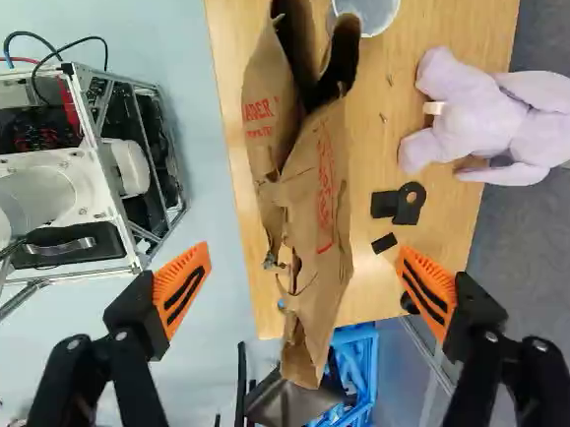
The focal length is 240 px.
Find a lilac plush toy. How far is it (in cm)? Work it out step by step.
Position in the image: (510, 124)
Edge pixels: (484, 182), (509, 73)
Apparent span = sqrt((509 - 484)**2 + (182 - 73)**2) = 112 px
Actual span ~ 20.0 cm
Distance from the camera = focal length * actual span / apparent span = 240 * 20.0 / 112 = 42.9 cm
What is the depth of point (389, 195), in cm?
53.3
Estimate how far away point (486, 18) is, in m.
0.443
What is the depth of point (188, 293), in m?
0.114
